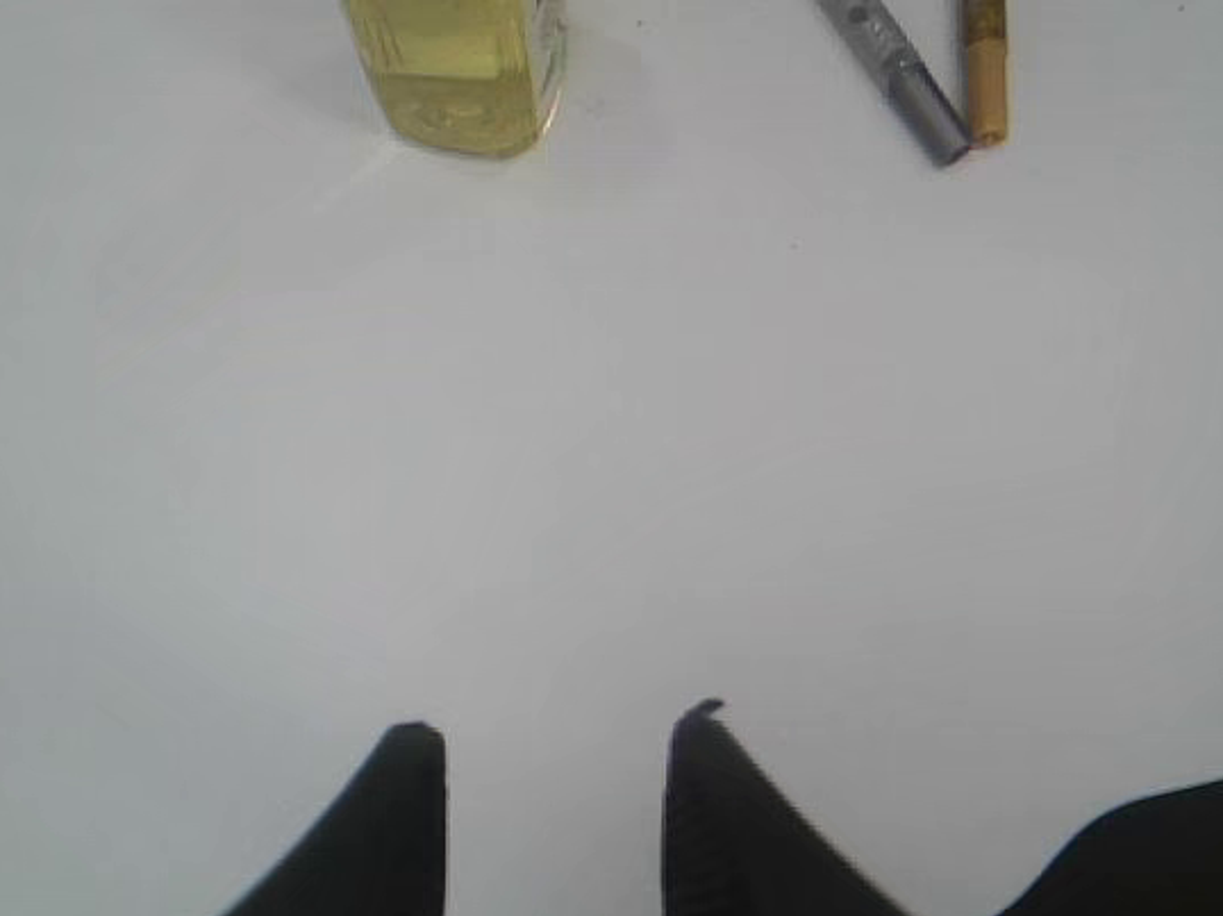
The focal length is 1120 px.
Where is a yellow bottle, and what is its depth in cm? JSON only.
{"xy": [464, 73], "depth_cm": 35.1}
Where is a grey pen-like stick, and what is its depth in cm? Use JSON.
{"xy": [919, 101], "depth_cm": 37.4}
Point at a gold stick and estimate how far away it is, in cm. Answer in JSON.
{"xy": [978, 103], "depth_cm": 37.5}
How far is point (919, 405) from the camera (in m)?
0.365
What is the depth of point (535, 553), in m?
0.364
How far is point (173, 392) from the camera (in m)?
0.381
